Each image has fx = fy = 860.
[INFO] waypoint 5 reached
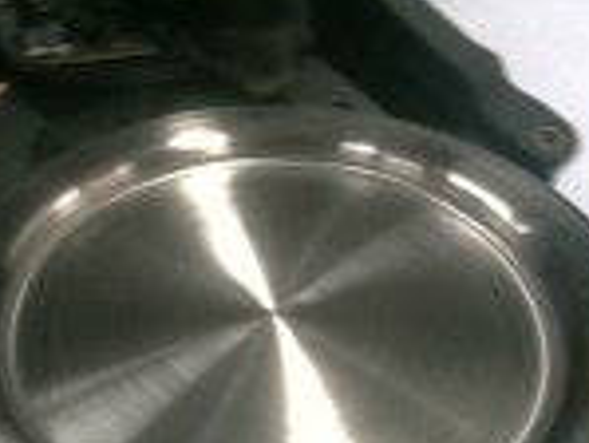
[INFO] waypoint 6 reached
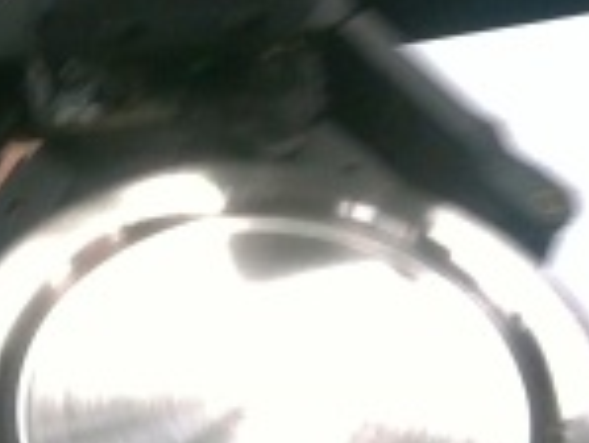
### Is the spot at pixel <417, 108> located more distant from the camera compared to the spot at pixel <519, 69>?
No

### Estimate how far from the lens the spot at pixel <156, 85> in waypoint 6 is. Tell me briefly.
142 mm.

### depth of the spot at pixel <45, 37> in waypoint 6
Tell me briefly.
Roughly 127 mm.

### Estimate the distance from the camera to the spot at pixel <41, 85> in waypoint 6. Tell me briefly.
The depth is 141 mm.

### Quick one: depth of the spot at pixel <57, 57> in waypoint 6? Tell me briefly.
About 136 mm from the camera.

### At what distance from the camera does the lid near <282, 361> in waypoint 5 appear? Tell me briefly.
I'd say 75 mm.

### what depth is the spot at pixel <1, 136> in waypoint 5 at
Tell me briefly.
Around 132 mm.

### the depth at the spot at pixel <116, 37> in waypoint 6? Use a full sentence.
The camera is 126 mm from the spot at pixel <116, 37> in waypoint 6.

